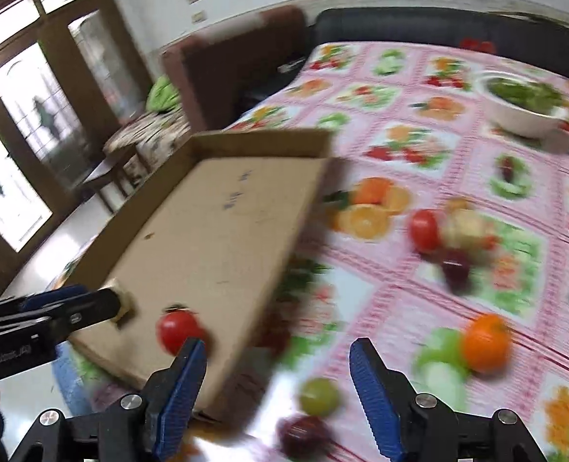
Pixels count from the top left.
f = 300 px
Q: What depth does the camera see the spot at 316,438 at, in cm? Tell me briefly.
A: Relative to the camera, the spot at 316,438 sits at a depth of 12.5 cm.
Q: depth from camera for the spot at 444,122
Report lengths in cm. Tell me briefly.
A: The spot at 444,122 lies at roughly 34.8 cm from the camera.
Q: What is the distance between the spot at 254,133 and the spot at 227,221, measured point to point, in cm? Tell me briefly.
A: distance from the spot at 254,133 to the spot at 227,221 is roughly 13.1 cm
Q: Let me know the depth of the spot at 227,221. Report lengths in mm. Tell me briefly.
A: The camera sees the spot at 227,221 at a depth of 293 mm.
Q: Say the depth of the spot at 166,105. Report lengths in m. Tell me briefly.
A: In camera coordinates, the spot at 166,105 has a depth of 2.268 m.
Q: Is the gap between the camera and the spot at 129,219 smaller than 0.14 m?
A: no
